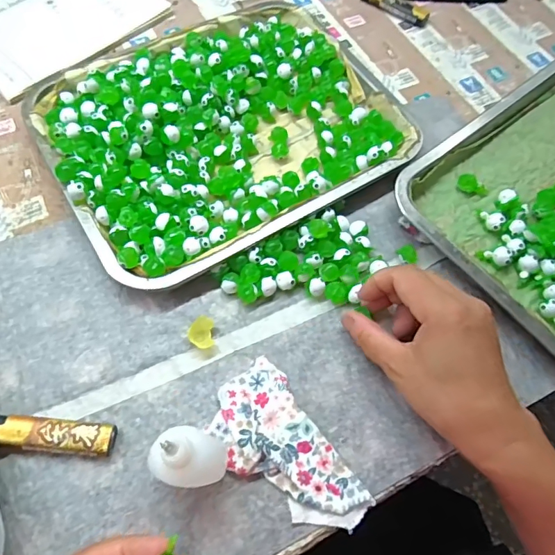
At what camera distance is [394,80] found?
47.4 cm

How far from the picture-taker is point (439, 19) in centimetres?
51.6

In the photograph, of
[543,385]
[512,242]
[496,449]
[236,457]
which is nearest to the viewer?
[496,449]

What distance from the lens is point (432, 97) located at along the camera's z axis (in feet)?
1.52

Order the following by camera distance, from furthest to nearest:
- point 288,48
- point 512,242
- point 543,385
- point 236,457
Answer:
point 288,48 > point 512,242 > point 543,385 > point 236,457

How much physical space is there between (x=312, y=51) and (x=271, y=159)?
0.12 metres

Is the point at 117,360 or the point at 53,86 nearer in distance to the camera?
the point at 117,360

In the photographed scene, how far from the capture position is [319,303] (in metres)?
0.36

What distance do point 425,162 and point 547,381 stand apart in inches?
7.76

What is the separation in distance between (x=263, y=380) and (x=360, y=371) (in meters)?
0.07

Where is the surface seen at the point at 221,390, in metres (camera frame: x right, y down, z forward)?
(-0.039, 0.077, 0.321)

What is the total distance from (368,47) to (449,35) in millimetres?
92

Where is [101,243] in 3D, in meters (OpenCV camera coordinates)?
(-0.133, -0.026, 0.347)

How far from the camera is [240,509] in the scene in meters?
0.29

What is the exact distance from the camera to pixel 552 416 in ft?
3.27

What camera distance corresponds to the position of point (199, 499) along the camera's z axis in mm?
295

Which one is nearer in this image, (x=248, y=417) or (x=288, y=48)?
(x=248, y=417)

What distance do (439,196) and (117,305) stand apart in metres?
0.28

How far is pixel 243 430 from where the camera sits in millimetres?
303

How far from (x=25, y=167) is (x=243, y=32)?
0.818 feet

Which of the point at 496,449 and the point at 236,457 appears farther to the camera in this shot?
the point at 236,457

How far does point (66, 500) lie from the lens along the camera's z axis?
28.7 cm

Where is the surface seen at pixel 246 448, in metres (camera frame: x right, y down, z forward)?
(-0.019, 0.108, 0.298)
